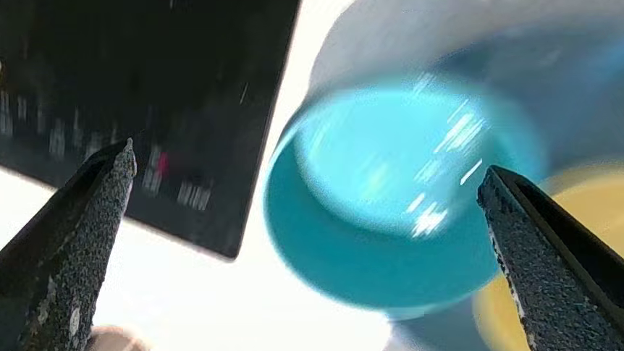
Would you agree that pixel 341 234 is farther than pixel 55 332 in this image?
Yes

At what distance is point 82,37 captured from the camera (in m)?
0.268

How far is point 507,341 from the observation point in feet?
0.734

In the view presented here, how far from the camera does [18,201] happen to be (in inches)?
13.40

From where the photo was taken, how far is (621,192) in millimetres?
218

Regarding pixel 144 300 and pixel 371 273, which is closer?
pixel 371 273

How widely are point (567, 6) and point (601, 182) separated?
7.4cm

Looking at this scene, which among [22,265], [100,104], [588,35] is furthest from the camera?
[100,104]

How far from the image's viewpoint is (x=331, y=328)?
12.20 inches

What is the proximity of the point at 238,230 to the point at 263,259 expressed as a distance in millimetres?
25

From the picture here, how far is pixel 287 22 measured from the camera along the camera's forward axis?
239 mm

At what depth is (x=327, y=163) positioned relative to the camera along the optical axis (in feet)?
0.776

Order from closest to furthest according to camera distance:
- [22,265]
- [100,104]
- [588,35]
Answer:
[22,265] < [588,35] < [100,104]

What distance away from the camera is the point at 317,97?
0.827 feet

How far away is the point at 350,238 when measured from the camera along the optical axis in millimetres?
243

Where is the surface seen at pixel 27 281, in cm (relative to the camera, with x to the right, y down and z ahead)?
(-4.4, 1.7, 6.9)

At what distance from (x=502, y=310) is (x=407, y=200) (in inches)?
2.60

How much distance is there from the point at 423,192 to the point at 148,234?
0.183 metres

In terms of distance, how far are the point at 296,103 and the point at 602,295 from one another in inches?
7.60

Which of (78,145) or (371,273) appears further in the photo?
(78,145)

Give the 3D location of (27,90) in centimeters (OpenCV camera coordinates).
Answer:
(-18.7, -5.6, 29.3)

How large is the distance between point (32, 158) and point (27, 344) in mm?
300

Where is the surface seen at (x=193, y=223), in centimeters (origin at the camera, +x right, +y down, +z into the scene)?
(-7.7, 3.1, 30.0)
